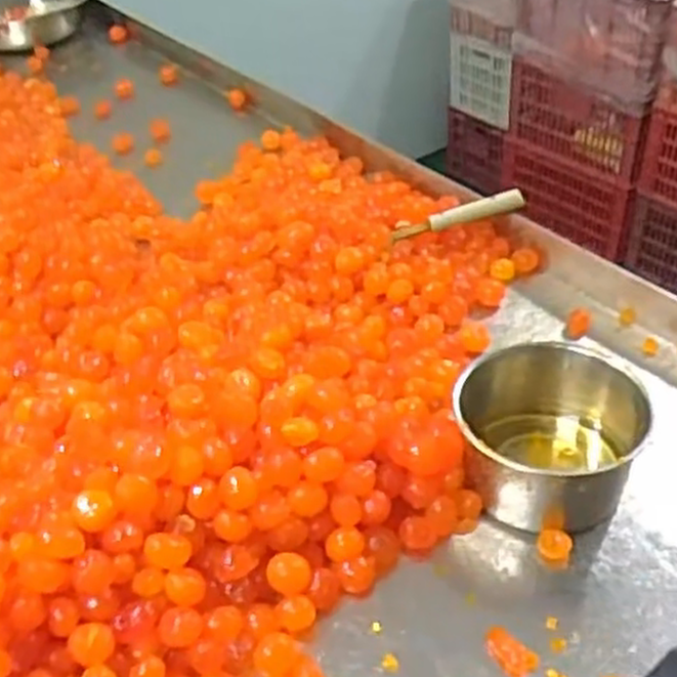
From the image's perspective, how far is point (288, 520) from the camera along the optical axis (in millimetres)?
614

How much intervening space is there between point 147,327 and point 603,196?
1.850m

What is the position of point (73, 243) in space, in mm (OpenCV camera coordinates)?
(-291, -104, 898)

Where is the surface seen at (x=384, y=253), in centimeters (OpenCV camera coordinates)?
(5.1, -9.4, 93.0)

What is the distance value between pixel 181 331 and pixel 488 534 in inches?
12.94

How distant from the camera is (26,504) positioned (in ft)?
1.919

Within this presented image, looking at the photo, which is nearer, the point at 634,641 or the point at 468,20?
the point at 634,641

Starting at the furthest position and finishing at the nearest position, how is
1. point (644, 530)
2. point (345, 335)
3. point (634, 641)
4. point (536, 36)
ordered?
point (536, 36), point (345, 335), point (644, 530), point (634, 641)

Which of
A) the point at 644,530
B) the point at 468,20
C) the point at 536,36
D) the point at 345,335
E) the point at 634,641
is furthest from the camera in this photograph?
the point at 468,20

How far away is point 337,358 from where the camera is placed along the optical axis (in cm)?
74.6

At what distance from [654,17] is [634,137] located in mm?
326

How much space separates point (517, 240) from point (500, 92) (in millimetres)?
1807

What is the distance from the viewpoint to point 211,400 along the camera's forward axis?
2.177ft

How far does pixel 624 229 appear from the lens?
7.705 ft

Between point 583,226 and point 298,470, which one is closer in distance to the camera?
point 298,470

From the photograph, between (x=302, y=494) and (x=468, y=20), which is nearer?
(x=302, y=494)

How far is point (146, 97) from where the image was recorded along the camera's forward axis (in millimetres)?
1438

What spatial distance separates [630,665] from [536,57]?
1.950 meters

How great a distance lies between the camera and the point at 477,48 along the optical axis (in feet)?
8.274

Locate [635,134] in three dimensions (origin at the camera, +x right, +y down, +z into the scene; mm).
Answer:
(764, -523, 2198)

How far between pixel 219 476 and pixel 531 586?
10.01 inches

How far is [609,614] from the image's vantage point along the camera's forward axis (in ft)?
1.982

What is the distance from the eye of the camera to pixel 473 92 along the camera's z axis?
267.1 centimetres
